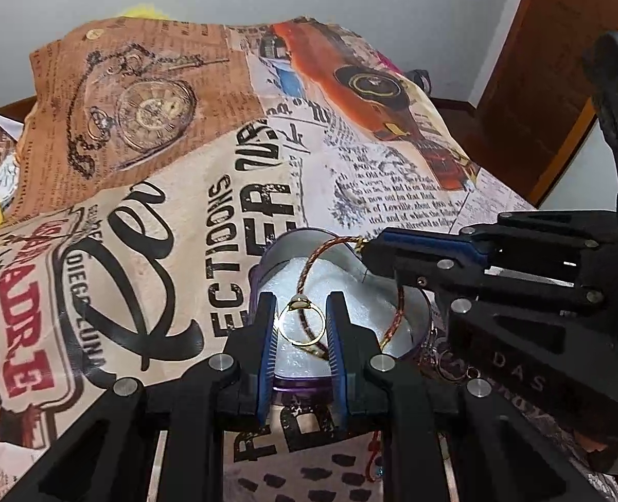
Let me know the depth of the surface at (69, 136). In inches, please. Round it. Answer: About 13 inches from the camera.
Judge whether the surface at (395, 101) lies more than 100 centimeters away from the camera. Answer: No.
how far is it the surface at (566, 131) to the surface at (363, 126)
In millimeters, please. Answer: That's roughly 1614 millimeters.
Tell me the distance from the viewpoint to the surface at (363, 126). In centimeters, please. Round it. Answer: Roughly 50 centimeters from the viewpoint.
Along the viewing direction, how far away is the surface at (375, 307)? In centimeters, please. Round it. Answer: Roughly 18 centimeters from the viewpoint.
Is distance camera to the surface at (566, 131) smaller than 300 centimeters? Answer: Yes.
